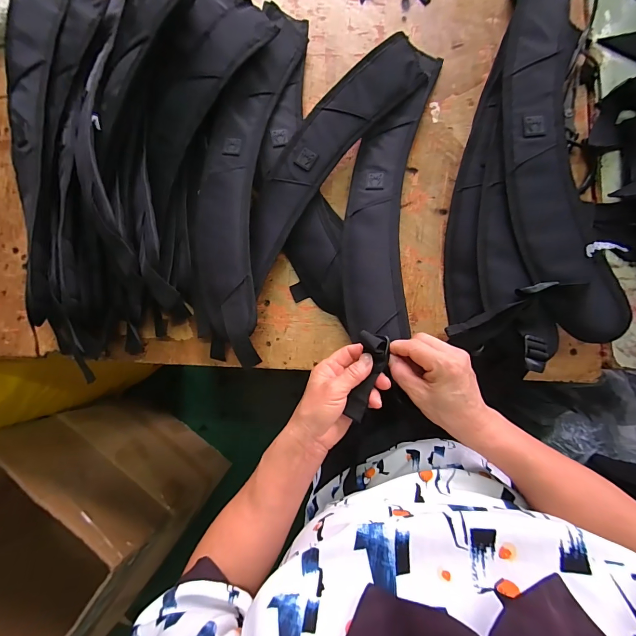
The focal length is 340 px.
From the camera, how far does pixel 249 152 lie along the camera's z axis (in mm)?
444

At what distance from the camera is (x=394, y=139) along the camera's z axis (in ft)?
1.49

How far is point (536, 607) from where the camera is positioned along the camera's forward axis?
176 mm

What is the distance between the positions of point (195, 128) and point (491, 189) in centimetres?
37.9

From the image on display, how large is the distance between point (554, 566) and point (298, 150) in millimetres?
475

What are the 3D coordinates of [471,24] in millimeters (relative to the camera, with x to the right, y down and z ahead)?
(220, -420, 481)

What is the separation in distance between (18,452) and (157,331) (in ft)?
1.61

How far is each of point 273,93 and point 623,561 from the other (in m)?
0.58

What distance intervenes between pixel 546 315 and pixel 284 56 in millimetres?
483

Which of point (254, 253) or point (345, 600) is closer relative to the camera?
point (345, 600)

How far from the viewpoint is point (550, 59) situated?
1.321ft

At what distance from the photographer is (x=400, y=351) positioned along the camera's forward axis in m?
0.34

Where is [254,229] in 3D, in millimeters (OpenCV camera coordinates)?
(-87, -122, 461)

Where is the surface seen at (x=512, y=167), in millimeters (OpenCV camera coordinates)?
(231, -178, 397)

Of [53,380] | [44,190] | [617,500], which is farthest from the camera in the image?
[53,380]

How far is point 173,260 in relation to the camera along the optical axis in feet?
1.46

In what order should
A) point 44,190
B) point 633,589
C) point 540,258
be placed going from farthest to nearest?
point 44,190, point 540,258, point 633,589

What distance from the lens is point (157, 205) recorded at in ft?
1.43

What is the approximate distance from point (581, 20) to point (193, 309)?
657mm

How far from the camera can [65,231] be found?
0.40 m

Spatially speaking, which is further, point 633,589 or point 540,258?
point 540,258

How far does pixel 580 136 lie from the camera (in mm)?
437
